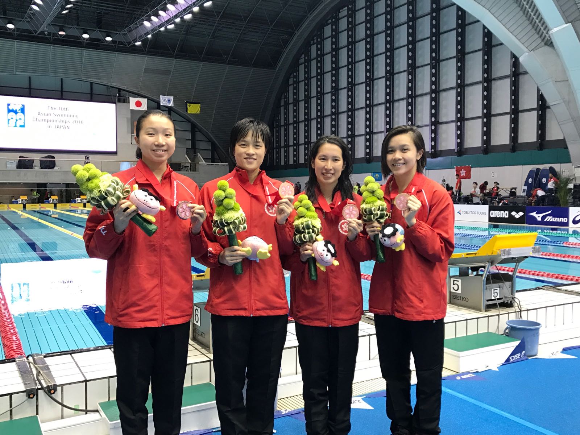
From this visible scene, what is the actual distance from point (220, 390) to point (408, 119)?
21.0 meters

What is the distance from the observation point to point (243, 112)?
33562 millimetres

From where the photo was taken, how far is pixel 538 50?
14180 millimetres

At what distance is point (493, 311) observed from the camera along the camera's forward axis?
4.44 meters

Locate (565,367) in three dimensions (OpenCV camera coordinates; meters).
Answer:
(2.09, 1.14, 3.66)

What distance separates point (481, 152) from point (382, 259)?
18.4 m

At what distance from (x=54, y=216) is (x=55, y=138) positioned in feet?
30.6

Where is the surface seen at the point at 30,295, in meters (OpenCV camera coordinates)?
(-3.49, 1.05, 6.48)

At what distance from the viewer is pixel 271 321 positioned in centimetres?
226

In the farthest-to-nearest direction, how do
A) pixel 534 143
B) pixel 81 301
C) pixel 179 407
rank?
1. pixel 534 143
2. pixel 81 301
3. pixel 179 407

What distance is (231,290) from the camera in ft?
7.27

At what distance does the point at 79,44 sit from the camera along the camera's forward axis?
1071 inches

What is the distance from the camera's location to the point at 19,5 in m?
24.5

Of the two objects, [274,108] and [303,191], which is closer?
[303,191]

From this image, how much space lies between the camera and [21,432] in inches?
92.1

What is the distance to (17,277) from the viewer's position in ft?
25.1

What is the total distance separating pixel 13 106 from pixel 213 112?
11872 mm

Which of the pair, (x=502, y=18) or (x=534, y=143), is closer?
(x=502, y=18)

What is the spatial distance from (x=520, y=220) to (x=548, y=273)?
301 inches

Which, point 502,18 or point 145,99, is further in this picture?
point 145,99

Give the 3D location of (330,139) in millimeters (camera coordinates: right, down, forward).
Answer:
(200, -392, 2404)

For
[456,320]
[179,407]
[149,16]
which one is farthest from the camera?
[149,16]

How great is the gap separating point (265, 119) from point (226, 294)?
3188 cm
